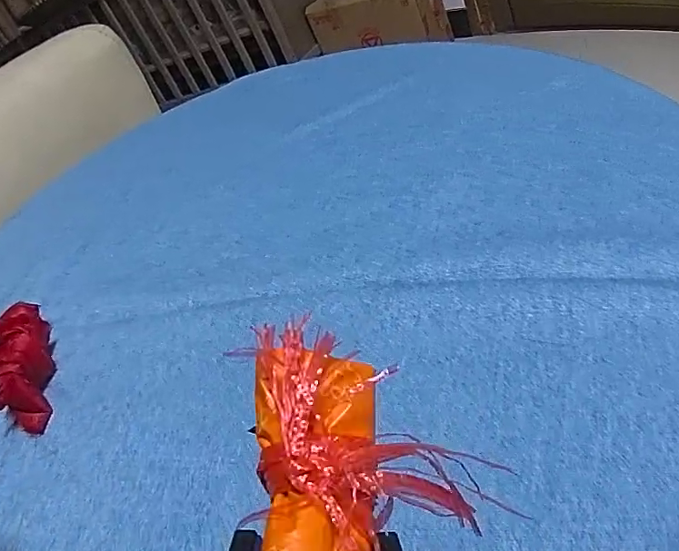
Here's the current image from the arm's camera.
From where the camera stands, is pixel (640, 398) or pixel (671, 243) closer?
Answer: Pixel (640, 398)
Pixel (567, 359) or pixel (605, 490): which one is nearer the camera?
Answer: Pixel (605, 490)
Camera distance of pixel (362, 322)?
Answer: 27.6 cm
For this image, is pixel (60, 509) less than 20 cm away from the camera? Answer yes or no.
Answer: No
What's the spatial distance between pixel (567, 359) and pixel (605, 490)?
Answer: 6.2 cm
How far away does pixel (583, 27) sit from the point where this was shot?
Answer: 217.3 cm
